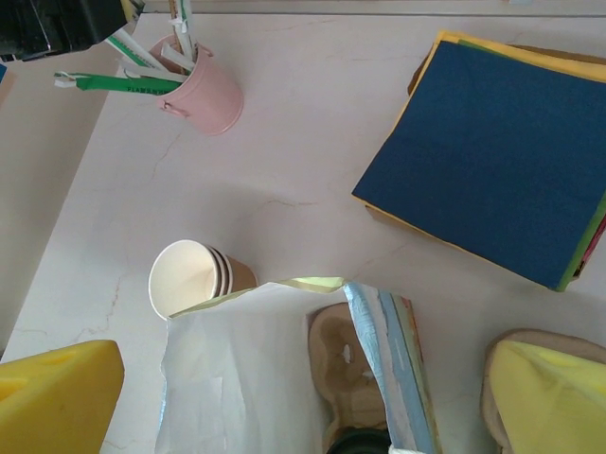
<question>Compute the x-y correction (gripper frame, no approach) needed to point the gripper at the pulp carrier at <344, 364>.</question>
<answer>It's 1.8 in to the right and 10.0 in down.</answer>
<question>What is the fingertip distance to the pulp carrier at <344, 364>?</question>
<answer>The gap is 13.8 in.</answer>
